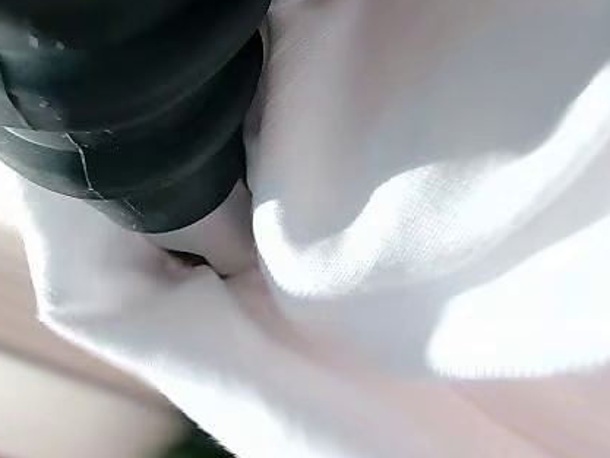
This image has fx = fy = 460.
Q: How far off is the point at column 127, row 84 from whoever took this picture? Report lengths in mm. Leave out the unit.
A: 62
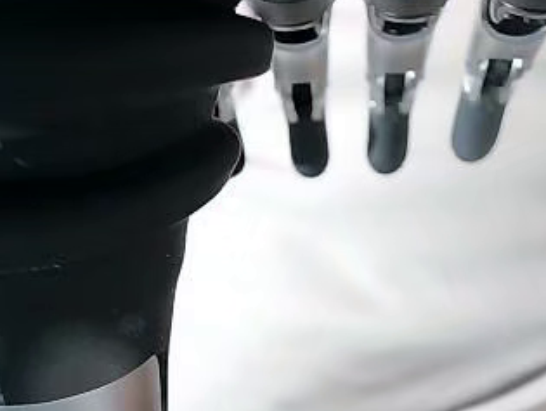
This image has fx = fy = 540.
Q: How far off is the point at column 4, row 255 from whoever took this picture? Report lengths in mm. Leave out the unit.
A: 54
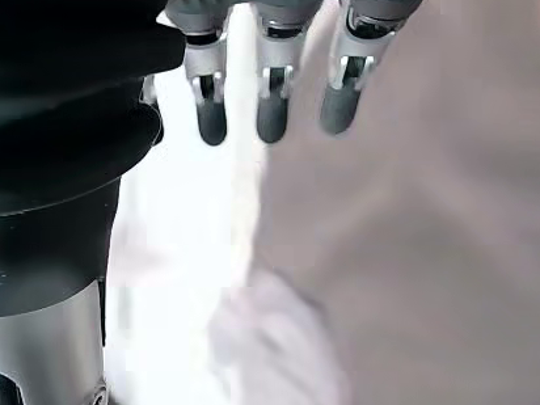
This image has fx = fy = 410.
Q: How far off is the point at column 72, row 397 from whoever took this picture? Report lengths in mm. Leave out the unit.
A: 74
